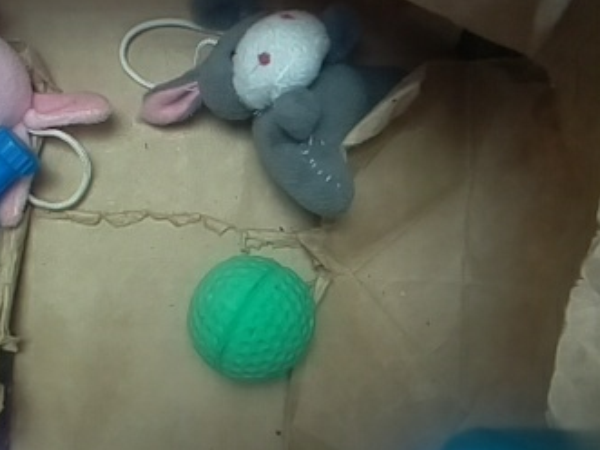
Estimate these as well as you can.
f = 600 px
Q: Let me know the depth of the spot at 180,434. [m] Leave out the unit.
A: 0.194
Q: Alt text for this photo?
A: Soft toys and a textured round item lie on crumpled brown paper.
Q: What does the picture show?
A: A grey plush toy with a white face, part of a pink plush toy and a dimpled green ball rest on a brown papery surface.
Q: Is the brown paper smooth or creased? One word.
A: Creased
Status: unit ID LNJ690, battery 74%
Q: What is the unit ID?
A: The unit ID is LNJ690.
